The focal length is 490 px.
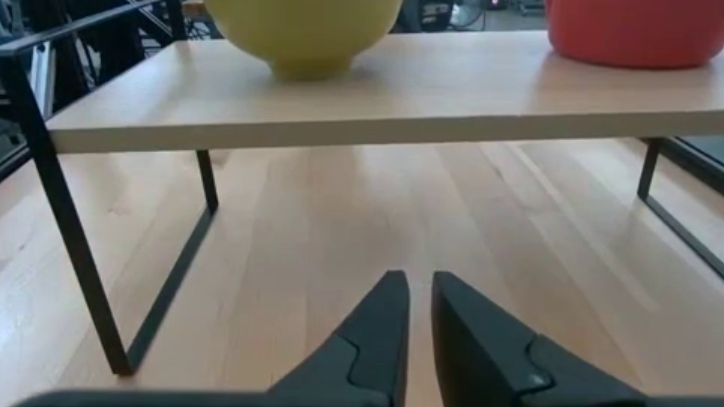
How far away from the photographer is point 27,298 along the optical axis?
1.088ft

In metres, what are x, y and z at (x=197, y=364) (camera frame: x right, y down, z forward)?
(-0.096, 0.094, 0.281)

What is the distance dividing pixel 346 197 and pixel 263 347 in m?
0.193

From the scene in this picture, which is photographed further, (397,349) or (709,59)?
(709,59)

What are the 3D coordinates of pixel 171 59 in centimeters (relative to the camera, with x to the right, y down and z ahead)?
(-12.7, -9.6, 33.2)

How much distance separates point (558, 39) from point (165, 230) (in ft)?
1.084

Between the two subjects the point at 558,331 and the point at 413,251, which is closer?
the point at 558,331

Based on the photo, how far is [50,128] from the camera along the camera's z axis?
220 millimetres

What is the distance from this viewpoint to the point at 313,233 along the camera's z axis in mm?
402

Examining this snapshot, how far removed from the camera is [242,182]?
0.482m

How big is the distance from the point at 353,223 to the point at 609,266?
8.02 inches

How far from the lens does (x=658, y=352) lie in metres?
0.284

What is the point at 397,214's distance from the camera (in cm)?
42.8

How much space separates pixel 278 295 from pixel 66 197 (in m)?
0.148

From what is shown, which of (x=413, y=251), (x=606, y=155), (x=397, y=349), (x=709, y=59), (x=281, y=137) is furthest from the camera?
(x=606, y=155)

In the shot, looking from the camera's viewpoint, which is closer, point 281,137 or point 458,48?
point 281,137

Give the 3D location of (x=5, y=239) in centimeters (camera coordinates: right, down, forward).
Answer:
(-28.7, 2.9, 39.3)

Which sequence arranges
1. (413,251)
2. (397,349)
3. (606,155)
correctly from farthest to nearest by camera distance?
1. (606,155)
2. (413,251)
3. (397,349)

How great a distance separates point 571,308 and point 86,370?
302 mm

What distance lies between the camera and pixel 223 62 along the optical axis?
32.2 centimetres

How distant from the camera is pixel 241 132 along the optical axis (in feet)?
0.721

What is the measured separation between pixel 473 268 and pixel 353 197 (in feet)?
0.469

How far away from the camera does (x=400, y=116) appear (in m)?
0.225
